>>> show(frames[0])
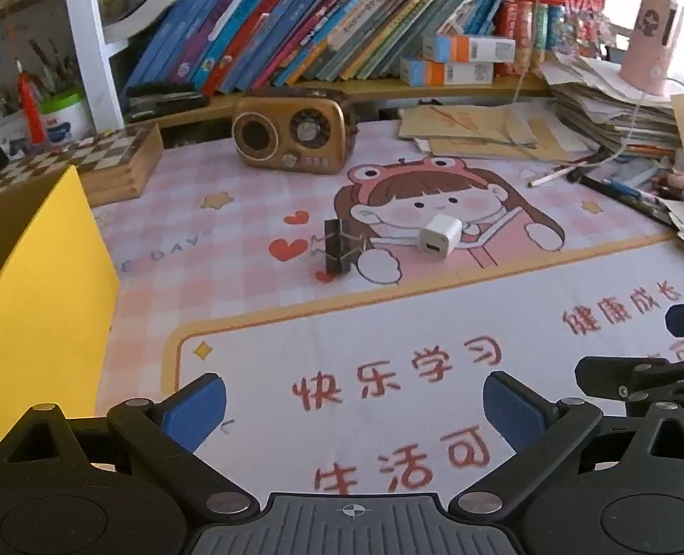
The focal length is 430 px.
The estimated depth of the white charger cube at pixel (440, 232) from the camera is 33.1 cm.
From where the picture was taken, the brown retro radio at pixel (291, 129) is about 43.9 cm away.
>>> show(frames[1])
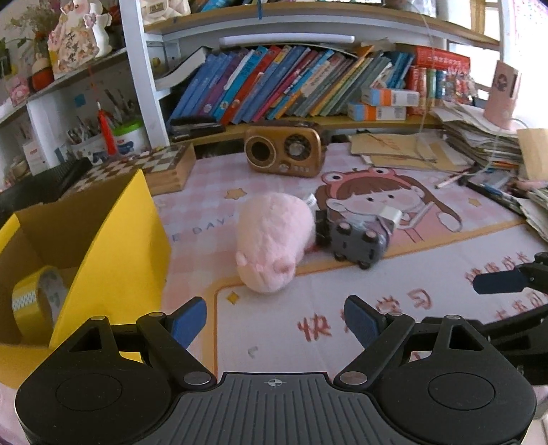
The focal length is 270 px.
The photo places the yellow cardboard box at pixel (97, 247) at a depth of 16.0 cm.
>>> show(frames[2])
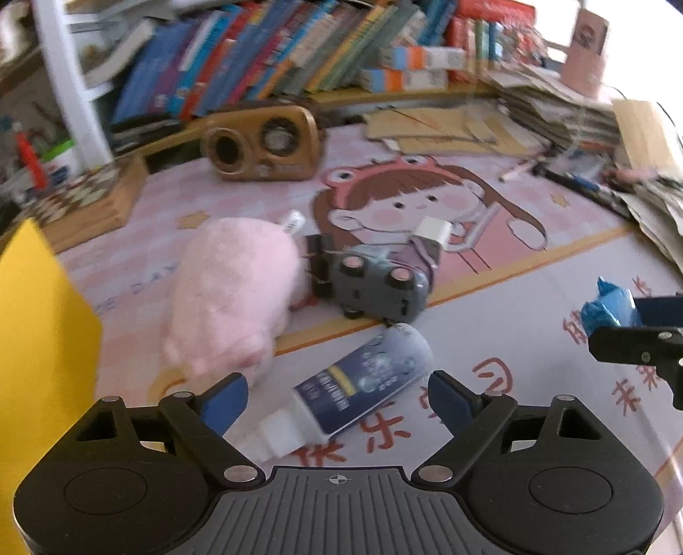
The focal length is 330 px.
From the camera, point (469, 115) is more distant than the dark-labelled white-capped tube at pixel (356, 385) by 31.6 cm.
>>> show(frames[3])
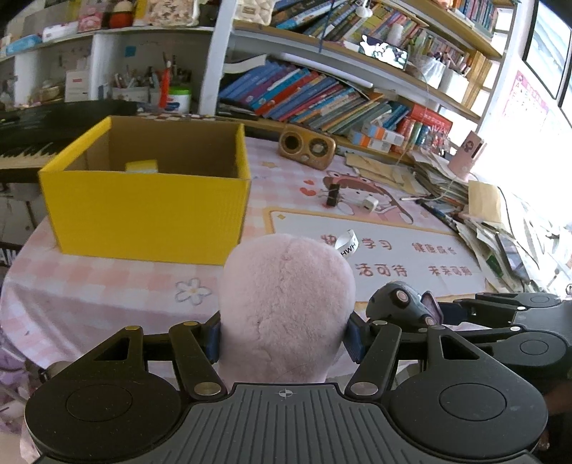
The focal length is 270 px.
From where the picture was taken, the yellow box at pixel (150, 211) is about 24.5 cm away.
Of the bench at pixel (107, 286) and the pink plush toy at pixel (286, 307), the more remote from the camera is the bench.
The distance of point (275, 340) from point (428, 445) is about 7.1 cm.
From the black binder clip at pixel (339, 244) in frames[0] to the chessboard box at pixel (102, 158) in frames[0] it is 34.3 cm.
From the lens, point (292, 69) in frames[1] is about 55.5 cm away.
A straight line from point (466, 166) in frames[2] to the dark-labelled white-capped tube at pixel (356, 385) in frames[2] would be 31.4 cm long.
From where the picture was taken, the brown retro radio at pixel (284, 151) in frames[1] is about 42.7 cm away.
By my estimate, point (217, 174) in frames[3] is 45.0 cm from the camera.
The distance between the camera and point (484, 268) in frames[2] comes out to 24.2 cm.
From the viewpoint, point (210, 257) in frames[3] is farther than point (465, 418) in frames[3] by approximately 26.3 cm.
